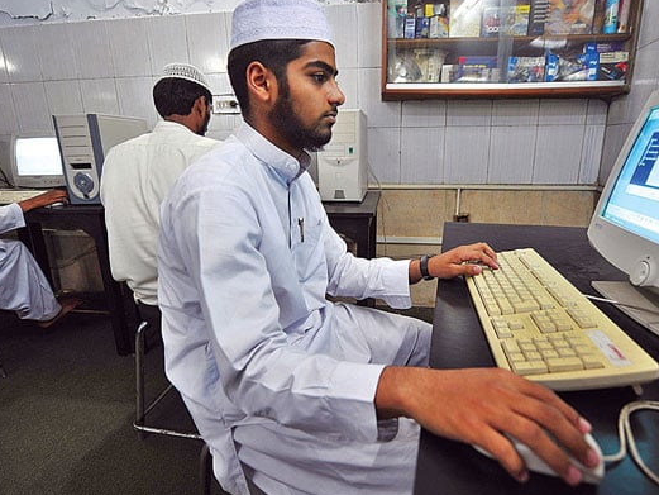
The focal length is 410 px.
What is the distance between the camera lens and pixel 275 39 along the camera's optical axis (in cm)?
85

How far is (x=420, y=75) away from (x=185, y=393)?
6.25 ft

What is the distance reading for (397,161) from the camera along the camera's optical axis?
7.72ft

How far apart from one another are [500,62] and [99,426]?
243 cm

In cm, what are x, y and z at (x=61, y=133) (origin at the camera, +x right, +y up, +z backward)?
(-129, 55, -197)

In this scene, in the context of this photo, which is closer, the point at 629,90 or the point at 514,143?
the point at 629,90

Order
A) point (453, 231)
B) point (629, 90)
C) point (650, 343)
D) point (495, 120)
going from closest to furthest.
point (650, 343)
point (453, 231)
point (629, 90)
point (495, 120)

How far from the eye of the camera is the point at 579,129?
212 cm

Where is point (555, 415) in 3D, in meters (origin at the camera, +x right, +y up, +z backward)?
(0.20, -0.15, -0.37)

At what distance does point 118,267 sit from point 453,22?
187cm

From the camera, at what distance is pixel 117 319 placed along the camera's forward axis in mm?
2089

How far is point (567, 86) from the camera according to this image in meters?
1.93

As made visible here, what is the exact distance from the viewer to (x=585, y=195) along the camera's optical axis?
2.19m

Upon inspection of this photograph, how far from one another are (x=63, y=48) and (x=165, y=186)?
169 centimetres

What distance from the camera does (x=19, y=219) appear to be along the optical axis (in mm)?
1929

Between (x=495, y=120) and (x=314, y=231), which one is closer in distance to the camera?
(x=314, y=231)

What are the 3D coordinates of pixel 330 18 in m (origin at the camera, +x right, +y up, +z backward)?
(0.01, 1.23, -2.19)

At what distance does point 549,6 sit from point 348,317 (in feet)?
5.94

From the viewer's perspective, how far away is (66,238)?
282cm

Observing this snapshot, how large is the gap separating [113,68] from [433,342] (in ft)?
8.60

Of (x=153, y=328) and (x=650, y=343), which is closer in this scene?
(x=650, y=343)

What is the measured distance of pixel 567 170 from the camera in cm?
220

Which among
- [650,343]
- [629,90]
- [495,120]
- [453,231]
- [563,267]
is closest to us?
[650,343]
